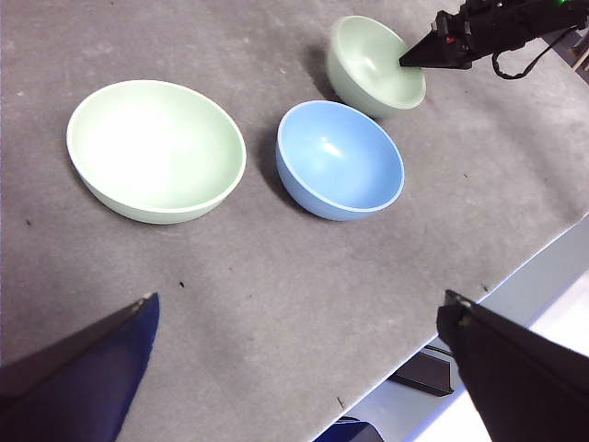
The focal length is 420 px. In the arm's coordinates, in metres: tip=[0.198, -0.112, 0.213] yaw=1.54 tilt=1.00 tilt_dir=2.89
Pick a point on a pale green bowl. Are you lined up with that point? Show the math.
Pale green bowl: pixel (155, 146)
Where the gripper would land if lowered vertically: (205, 421)
Offset right in the picture: about -0.078 m
Offset up in the picture: about 0.231 m
Picture right, in the arm's axes = (cos(yaw), sin(yaw)) = (cos(1.54), sin(1.54)) = (0.031, 1.000)
Picture up, in the arm's axes = (-sin(yaw), cos(yaw)) = (-1.000, 0.031)
Move = offset right * picture right + offset up * picture up = -0.078 * (0.031, 1.000) + 0.231 * (-1.000, 0.031) = (-0.233, -0.071) m
Target = tip + move = (0.198, -0.112) + (-0.233, -0.071) = (-0.035, -0.183) m
Length of the move = sqrt((-0.233)^2 + (-0.071)^2) = 0.244 m
Lined up (within 0.02 m)? 0.244 >= 0.02, so no
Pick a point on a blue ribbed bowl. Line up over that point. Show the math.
Blue ribbed bowl: pixel (340, 158)
Where the gripper would land if lowered vertically: (205, 421)
Offset right in the picture: about 0.117 m
Offset up in the picture: about 0.277 m
Picture right, in the arm's axes = (cos(yaw), sin(yaw)) = (cos(1.54), sin(1.54)) = (0.031, 1.000)
Picture up, in the arm's axes = (-sin(yaw), cos(yaw)) = (-1.000, 0.031)
Move = offset right * picture right + offset up * picture up = 0.117 * (0.031, 1.000) + 0.277 * (-1.000, 0.031) = (-0.273, 0.126) m
Target = tip + move = (0.198, -0.112) + (-0.273, 0.126) = (-0.075, 0.014) m
Length of the move = sqrt((-0.273)^2 + 0.126^2) = 0.301 m
Lined up before moving (within 0.02 m)? 0.301 >= 0.02, so no
